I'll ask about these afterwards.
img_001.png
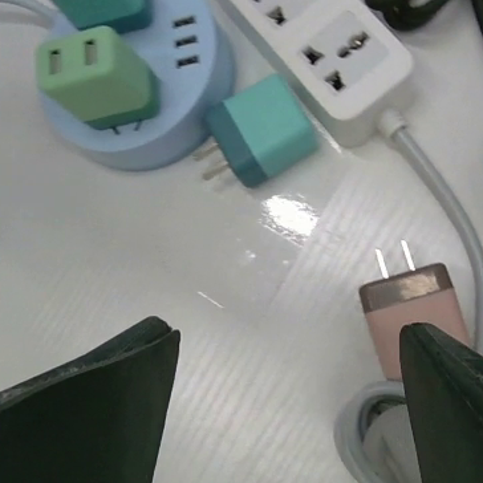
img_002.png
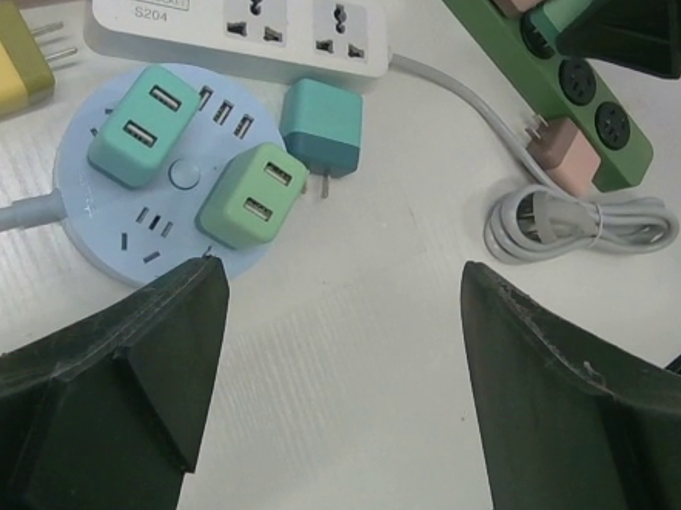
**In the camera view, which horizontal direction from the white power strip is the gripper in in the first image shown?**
left

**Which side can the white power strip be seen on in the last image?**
left

